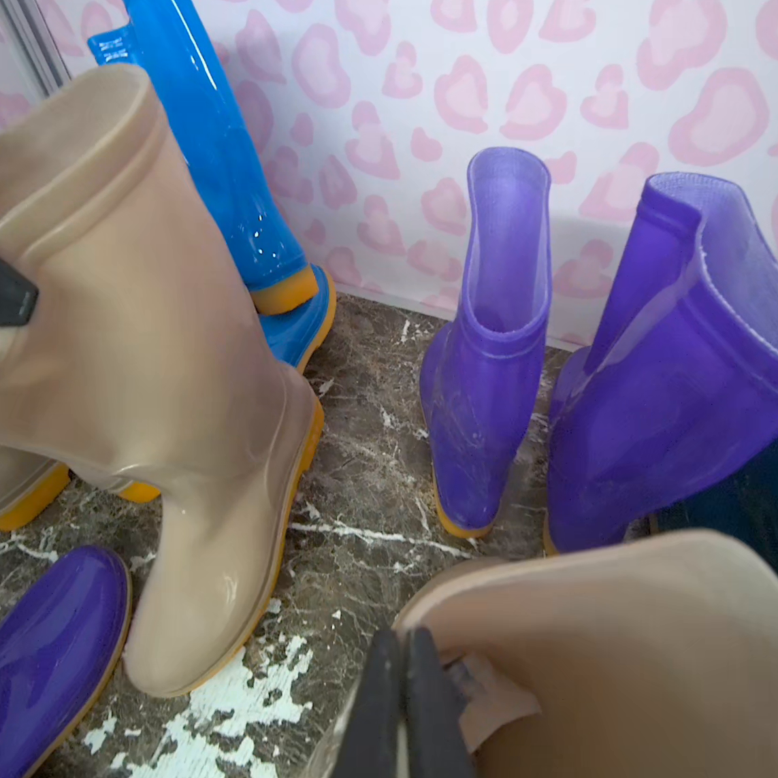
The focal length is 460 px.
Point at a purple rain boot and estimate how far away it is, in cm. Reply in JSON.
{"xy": [479, 381], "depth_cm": 22.8}
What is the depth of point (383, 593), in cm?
39.2
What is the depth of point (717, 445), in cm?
22.3
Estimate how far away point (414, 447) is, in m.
0.48
